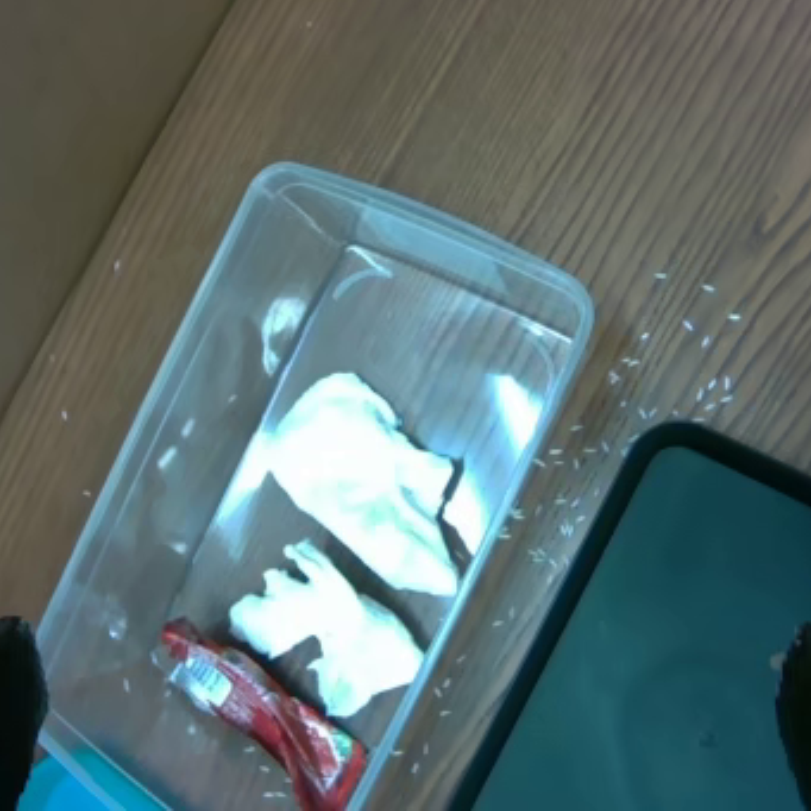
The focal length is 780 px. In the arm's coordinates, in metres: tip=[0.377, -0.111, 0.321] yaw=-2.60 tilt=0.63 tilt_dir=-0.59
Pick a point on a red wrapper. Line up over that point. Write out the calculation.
Red wrapper: at (219, 679)
Where the gripper would land: (591, 526)
Gap right in the image ~ -0.207 m
Gap up in the image ~ -0.090 m
Image right, in the arm's axes = (cos(yaw), sin(yaw)) = (cos(-2.60), sin(-2.60)) = (-0.857, -0.516)
Image up, in the arm's axes = (-sin(yaw), cos(yaw)) = (0.516, -0.857)
Move = gap right * image right + gap up * image up = -0.207 * (-0.857, -0.516) + (-0.090) * (0.516, -0.857) = (0.131, 0.184) m
New position = tip + move = (0.377, -0.111) + (0.131, 0.184) = (0.508, 0.073) m
Length of the move = sqrt(0.131**2 + 0.184**2) = 0.226 m
Lined up before moving (within 0.02 m)? 0.226 >= 0.02, so no
